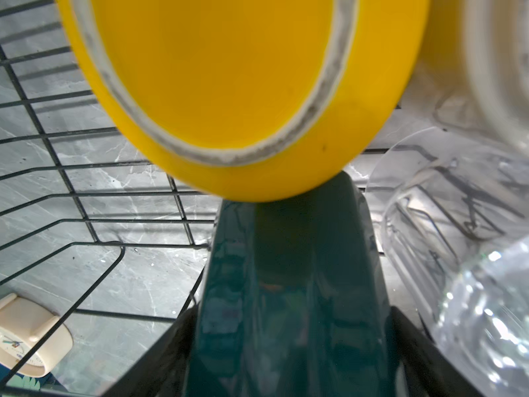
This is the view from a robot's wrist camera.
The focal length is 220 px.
How far must the end effector travel sideways and vertically to aim directly at the white cup located at (524, 68)?
Answer:
2.0 in to the right and 3.5 in up
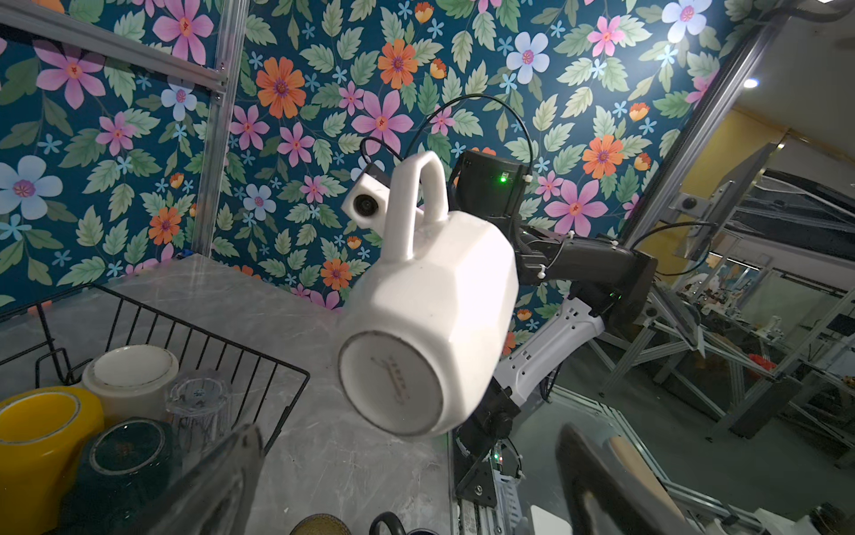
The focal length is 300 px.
How far must the end effector travel sideways and vertically to aim directly at the dark-green mug located at (125, 462)?
Answer:
9.0 in to the left and 5.9 in down
